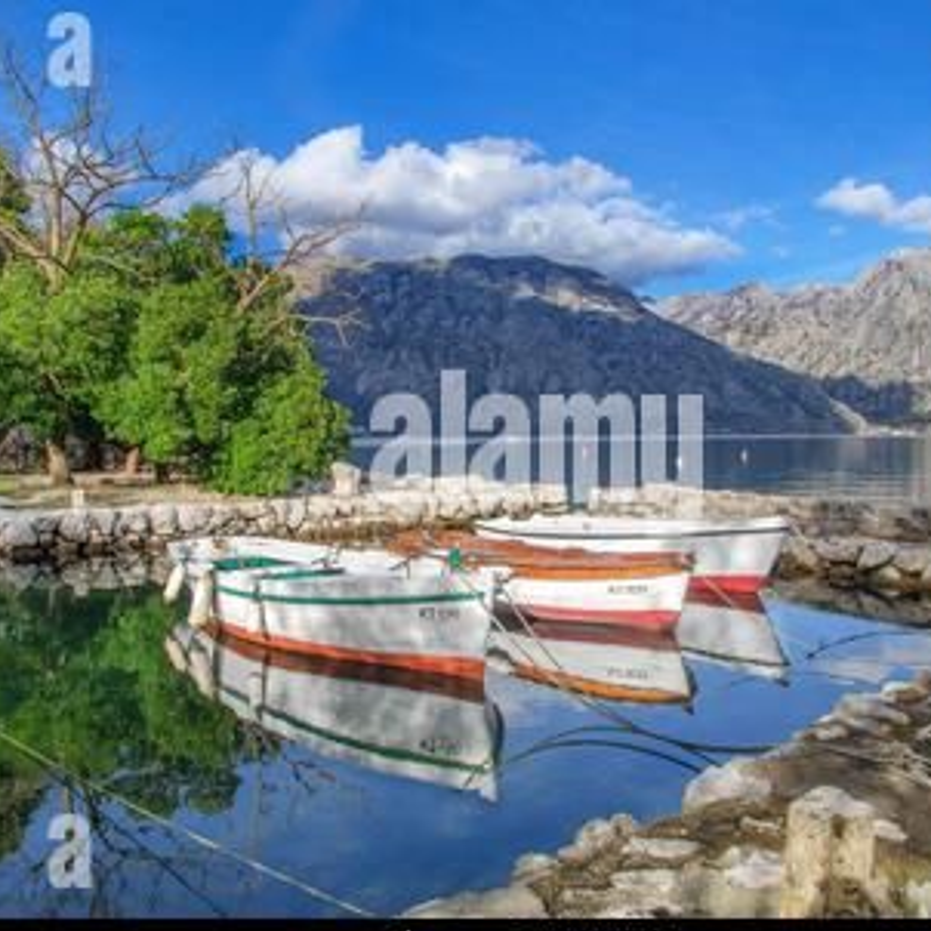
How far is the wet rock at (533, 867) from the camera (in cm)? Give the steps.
Edges: (512, 868), (561, 868)
True size ≈ 39.1 cm
Apparent size = 561 - 512 = 49 px
Focal length ≈ 970 px
Depth = focal length × true size / apparent size = 970 × 39.1 / 49 = 774.0 cm
